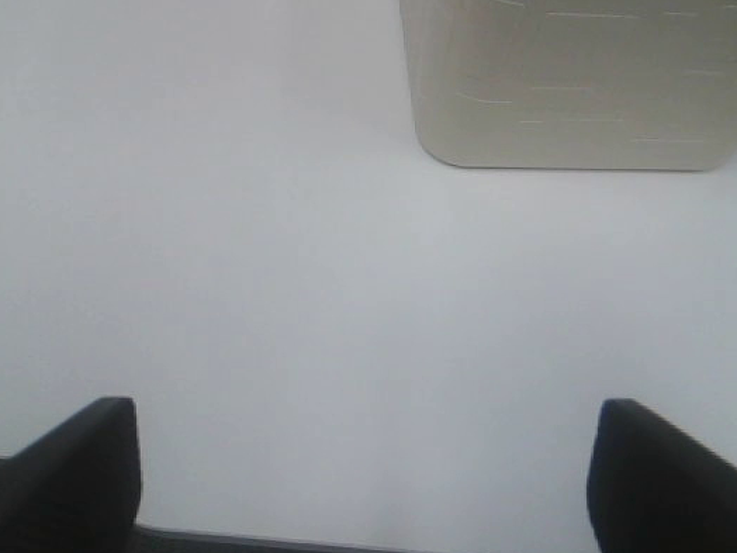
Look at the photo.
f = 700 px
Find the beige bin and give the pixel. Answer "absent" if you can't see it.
592,65
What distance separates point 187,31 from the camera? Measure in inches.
20.2 inches from the camera.
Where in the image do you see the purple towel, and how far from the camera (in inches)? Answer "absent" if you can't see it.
absent
